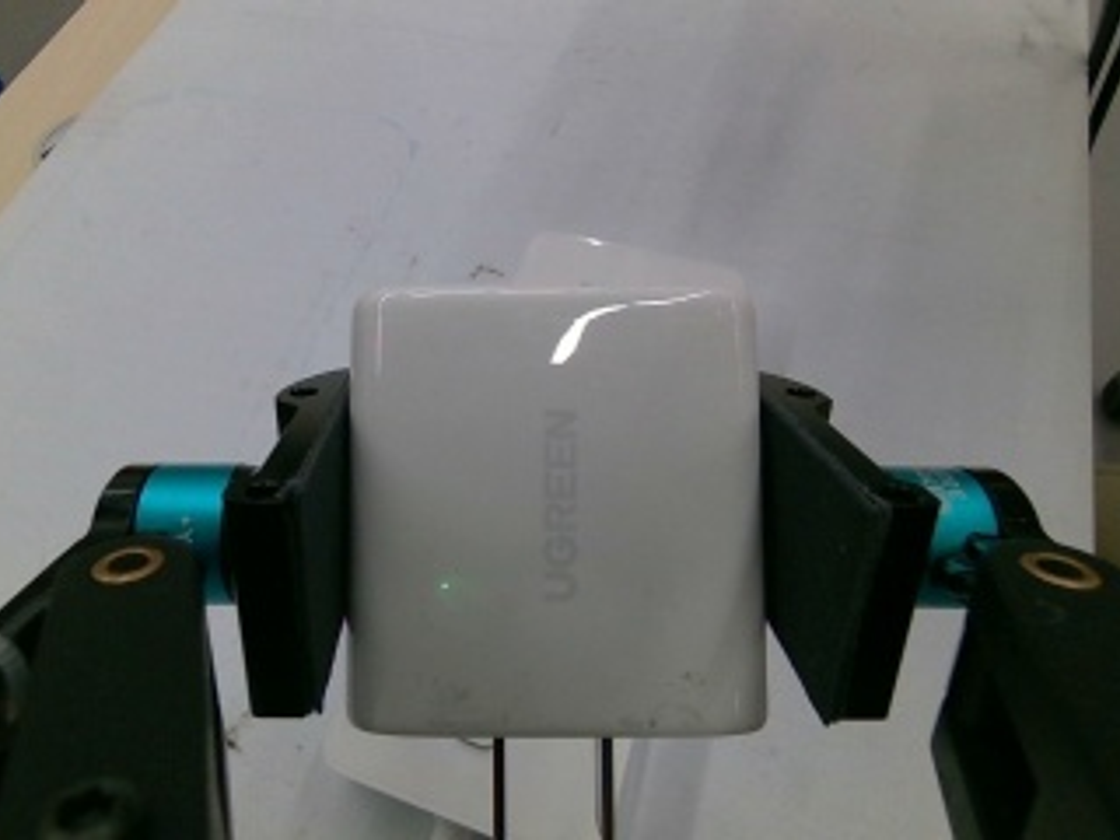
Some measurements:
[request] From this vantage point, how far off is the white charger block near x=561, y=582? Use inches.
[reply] 3.7
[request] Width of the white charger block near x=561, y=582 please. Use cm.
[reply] 5.1
